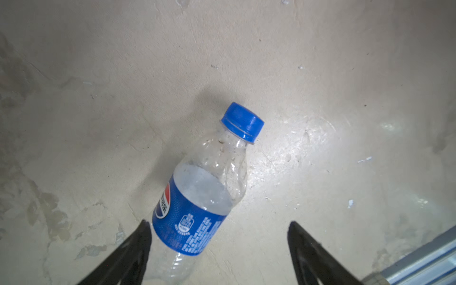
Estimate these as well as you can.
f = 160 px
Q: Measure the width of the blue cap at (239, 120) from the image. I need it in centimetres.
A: 1.9 centimetres
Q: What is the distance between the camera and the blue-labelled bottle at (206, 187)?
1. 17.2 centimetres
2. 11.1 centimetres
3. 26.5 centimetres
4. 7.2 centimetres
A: 2.
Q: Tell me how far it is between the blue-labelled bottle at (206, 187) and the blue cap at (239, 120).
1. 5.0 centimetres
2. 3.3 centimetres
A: 1.
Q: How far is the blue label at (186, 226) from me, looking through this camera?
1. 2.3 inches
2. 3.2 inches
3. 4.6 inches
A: 3.
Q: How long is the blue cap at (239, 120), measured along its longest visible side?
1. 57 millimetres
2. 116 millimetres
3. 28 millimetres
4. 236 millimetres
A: 3.
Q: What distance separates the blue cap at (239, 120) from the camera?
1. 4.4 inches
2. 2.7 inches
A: 1.
